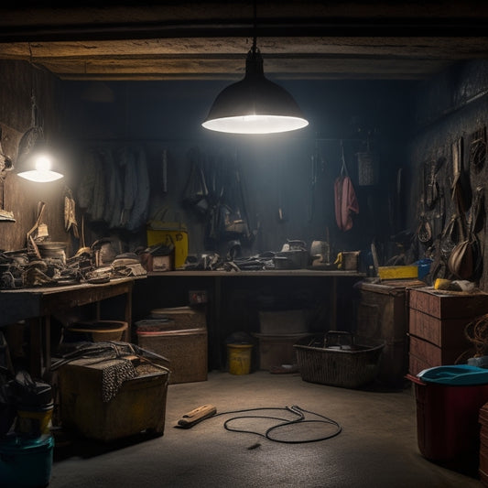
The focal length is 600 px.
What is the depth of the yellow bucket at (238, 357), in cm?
704.3
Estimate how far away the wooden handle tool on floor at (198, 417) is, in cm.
504.7
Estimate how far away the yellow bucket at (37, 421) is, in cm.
379.7
